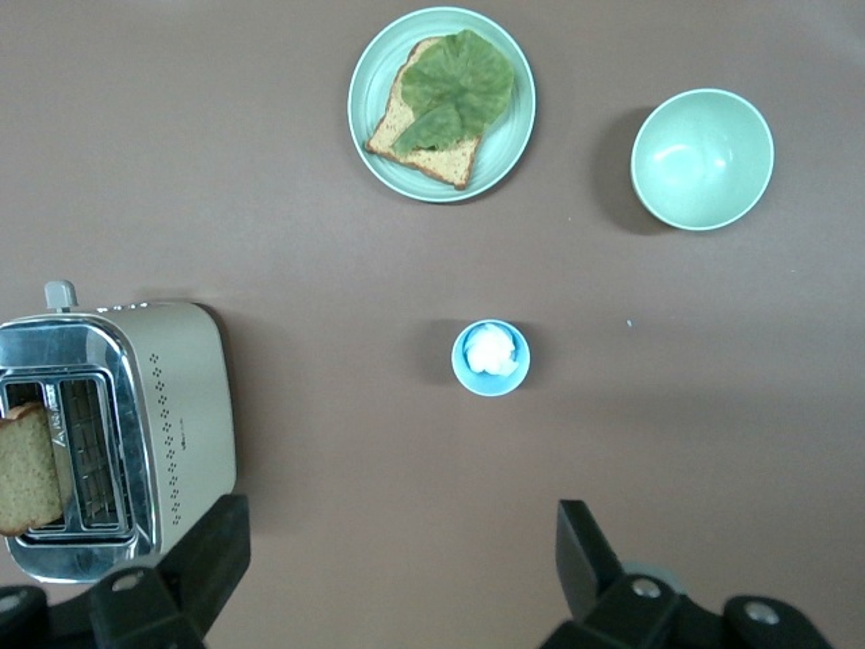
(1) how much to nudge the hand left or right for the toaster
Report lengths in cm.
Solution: left by 26.0
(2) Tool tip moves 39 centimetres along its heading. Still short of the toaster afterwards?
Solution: no
